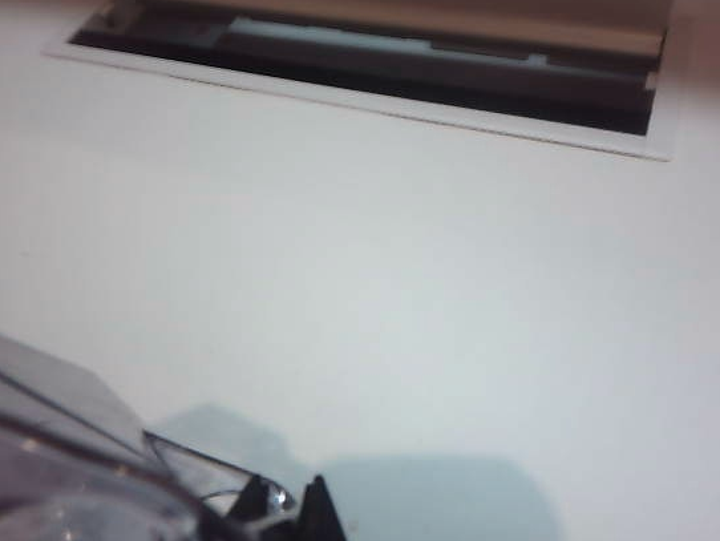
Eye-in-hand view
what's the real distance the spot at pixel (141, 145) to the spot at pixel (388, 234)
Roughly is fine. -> 160 mm
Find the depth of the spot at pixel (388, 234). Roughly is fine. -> 280 mm
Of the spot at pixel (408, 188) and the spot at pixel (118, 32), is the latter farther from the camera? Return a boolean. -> True
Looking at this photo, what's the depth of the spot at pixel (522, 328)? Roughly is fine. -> 244 mm
